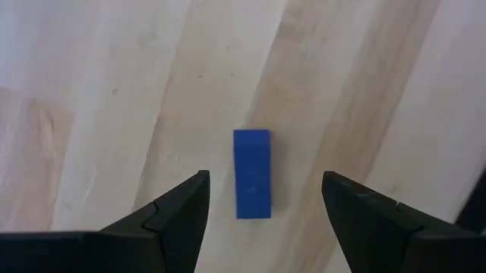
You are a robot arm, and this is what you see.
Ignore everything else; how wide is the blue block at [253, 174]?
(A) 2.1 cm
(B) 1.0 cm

(A) 2.1 cm

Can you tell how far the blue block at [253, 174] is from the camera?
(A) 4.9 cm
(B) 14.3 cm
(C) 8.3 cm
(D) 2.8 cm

(B) 14.3 cm

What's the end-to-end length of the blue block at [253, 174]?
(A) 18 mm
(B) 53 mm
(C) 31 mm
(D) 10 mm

(B) 53 mm

